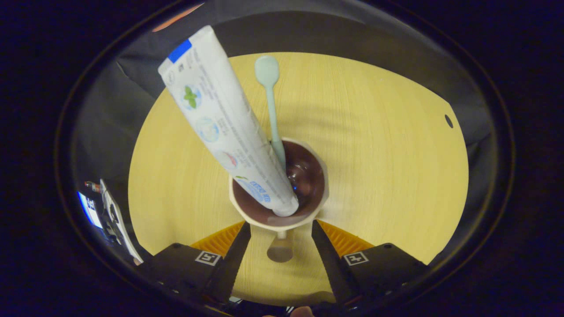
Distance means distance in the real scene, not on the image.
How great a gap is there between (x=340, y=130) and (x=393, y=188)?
152mm

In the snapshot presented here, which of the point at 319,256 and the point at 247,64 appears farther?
the point at 247,64

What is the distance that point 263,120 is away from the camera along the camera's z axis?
0.229 metres

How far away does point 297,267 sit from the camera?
7.62 inches

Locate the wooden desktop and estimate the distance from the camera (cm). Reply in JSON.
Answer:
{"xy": [387, 175], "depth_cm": 20.2}

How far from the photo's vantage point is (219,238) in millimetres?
103

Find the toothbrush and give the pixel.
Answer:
(269,101)

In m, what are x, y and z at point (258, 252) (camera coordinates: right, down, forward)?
(-0.035, 0.149, 0.202)

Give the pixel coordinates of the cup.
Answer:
(308, 182)

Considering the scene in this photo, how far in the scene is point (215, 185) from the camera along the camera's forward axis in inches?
8.70

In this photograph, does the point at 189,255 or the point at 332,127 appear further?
the point at 332,127

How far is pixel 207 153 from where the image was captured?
229 mm

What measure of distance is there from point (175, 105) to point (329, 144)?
0.375 m

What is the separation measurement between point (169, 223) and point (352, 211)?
359mm

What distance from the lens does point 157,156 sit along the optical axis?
24.7 centimetres

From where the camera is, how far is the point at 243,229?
130 millimetres

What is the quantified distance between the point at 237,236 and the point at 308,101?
25.4cm

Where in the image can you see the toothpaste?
(224, 128)

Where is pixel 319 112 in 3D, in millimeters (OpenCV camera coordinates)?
(69, -118, 224)

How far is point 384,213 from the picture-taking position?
195 mm
